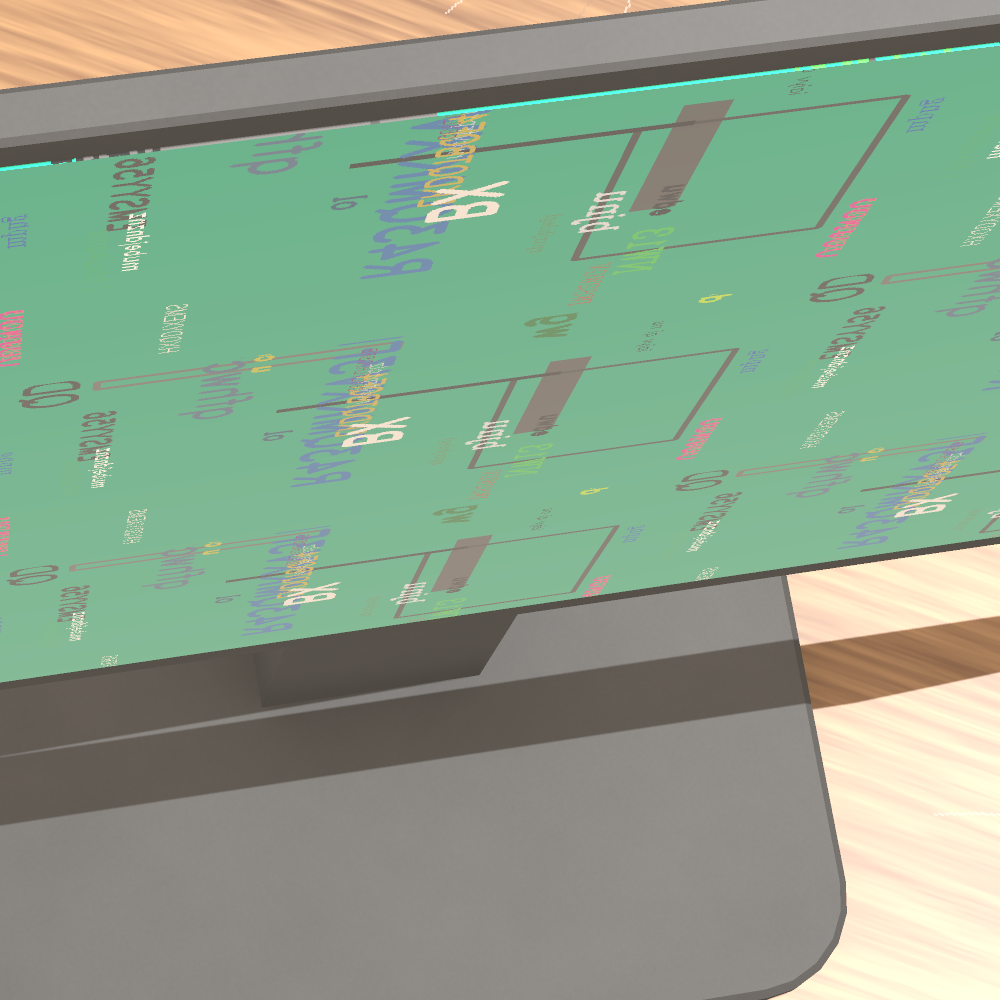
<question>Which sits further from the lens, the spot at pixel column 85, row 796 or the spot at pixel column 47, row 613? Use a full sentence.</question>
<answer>Of the spot at pixel column 47, row 613 and the spot at pixel column 85, row 796, the more distant from the viewpoint is the spot at pixel column 85, row 796.</answer>
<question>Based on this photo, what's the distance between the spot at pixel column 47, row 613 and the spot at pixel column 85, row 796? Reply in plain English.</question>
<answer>Straight-line distance, the spot at pixel column 47, row 613 to the spot at pixel column 85, row 796: 19.7 centimeters.</answer>
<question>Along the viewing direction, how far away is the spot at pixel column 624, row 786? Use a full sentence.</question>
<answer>Relative to the camera, the spot at pixel column 624, row 786 sits at a depth of 103.5 centimeters.</answer>
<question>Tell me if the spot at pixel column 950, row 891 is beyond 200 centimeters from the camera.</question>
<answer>no</answer>
